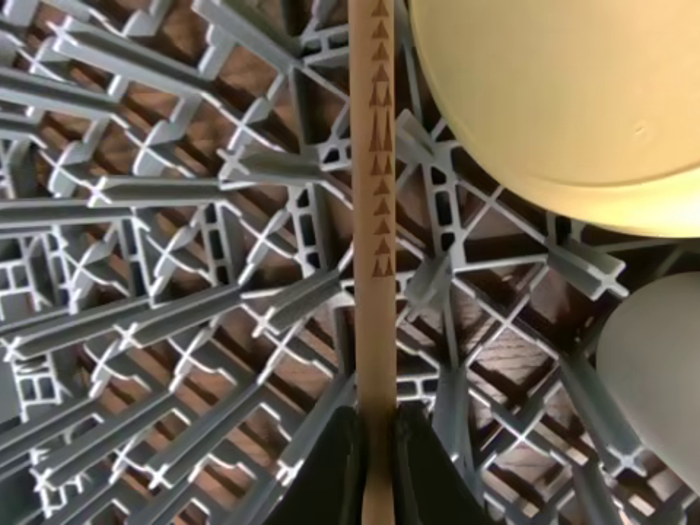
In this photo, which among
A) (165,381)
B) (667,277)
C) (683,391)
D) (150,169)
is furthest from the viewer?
(165,381)

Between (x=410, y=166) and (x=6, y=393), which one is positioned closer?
(x=410, y=166)

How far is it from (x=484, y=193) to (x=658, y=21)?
10.6 centimetres

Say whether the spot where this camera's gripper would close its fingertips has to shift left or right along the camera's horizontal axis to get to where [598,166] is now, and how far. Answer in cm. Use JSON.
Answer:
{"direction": "right", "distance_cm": 6.1}

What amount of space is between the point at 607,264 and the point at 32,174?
0.289m

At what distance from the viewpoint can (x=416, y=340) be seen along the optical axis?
22.5 centimetres

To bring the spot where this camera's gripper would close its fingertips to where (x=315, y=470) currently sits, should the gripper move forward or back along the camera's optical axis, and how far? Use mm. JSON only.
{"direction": "back", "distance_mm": 27}

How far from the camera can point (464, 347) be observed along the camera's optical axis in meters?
0.221

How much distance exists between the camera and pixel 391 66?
3.16 inches

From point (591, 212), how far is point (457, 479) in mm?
94

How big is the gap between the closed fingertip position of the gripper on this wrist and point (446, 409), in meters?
0.109

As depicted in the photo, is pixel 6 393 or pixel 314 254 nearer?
pixel 314 254

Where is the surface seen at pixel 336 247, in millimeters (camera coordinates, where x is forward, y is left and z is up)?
(230, 6, 7)

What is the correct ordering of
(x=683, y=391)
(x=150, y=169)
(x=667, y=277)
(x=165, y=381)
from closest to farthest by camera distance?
1. (x=683, y=391)
2. (x=667, y=277)
3. (x=150, y=169)
4. (x=165, y=381)

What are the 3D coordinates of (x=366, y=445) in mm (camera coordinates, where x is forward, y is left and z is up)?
(76, -3, -29)

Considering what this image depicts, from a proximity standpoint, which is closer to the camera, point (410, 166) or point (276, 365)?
point (410, 166)

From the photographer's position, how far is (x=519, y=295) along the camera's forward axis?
8.17 inches

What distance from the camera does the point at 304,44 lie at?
21.7 cm

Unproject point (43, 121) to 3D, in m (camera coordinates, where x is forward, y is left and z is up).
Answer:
(0.259, 0.165, 0.076)

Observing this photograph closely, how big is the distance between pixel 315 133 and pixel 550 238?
0.386 ft

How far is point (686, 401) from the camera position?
130 millimetres

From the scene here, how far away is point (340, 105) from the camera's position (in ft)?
0.726

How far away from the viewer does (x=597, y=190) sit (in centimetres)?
12.1

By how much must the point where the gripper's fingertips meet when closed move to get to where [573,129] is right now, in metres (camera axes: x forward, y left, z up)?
(0.028, -0.057, 0.069)

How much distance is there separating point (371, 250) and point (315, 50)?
0.166m

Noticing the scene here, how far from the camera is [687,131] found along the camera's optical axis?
0.098m

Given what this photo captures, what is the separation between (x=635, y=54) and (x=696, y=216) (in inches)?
1.58
